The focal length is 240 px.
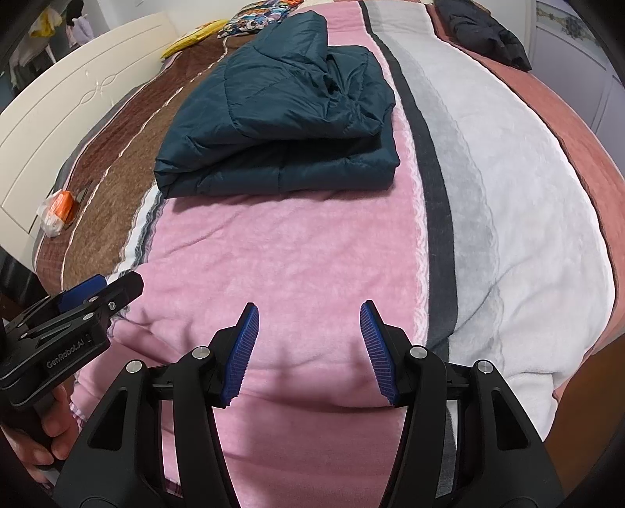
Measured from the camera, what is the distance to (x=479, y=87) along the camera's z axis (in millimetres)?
314

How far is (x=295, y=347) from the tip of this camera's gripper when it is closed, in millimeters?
74

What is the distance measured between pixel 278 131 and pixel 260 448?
0.275 metres

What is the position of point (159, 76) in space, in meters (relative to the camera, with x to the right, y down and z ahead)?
(-0.728, -0.838, 0.740)

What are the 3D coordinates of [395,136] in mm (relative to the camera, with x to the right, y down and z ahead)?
(109, -144, 266)

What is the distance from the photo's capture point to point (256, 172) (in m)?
0.226

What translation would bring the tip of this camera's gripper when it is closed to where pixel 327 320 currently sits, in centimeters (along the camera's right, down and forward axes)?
(1.4, 2.2, 6.3)

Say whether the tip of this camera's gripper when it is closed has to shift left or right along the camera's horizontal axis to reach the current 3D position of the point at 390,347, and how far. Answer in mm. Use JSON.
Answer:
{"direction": "right", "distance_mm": 30}

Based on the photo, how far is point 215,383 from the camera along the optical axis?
0.066m

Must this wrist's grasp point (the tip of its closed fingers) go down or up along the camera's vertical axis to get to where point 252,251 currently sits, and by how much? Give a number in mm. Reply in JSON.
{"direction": "up", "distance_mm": 35}

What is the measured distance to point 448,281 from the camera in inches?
7.29

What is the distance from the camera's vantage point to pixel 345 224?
22.7 cm

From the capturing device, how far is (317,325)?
192 millimetres

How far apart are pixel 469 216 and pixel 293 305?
197 millimetres

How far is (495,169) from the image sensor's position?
216 mm

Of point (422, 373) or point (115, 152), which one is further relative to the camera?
point (115, 152)

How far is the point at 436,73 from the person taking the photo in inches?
13.97

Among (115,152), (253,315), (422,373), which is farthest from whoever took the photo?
(115,152)

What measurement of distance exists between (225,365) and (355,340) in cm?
13.0

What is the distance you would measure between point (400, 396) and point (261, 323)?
15.7cm

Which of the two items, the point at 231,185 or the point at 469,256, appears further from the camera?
the point at 231,185

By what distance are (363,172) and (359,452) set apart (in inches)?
9.58

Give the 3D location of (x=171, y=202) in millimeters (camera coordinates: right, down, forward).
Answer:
(-193, -66, 288)

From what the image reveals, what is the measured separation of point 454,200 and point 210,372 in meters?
0.255

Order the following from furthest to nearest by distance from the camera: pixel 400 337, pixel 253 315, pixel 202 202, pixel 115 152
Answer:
pixel 115 152 > pixel 202 202 > pixel 253 315 > pixel 400 337

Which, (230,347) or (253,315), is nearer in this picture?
(230,347)

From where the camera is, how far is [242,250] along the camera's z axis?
0.234m
